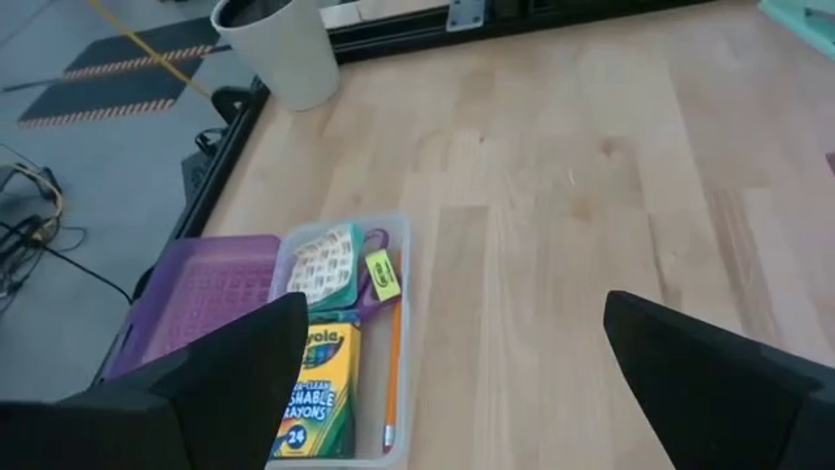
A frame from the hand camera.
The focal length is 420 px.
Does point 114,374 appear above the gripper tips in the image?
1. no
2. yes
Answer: 1
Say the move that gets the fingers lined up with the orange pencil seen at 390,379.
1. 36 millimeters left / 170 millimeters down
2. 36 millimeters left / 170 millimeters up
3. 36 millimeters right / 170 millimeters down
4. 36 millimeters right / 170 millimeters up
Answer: 1
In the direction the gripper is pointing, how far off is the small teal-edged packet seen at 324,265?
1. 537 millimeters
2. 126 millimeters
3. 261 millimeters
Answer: 3
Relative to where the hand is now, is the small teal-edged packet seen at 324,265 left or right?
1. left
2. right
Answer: 1
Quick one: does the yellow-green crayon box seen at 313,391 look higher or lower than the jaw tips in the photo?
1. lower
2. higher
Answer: 1
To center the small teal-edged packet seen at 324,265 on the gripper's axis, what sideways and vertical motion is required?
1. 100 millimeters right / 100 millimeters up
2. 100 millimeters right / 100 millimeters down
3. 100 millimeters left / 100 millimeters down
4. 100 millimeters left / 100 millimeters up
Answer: 3
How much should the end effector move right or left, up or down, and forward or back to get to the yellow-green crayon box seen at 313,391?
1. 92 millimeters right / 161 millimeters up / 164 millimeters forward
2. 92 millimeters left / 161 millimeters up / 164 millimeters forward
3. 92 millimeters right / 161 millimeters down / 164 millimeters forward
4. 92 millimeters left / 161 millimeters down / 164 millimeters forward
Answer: 4
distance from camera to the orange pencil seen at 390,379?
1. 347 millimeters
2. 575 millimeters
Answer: 1
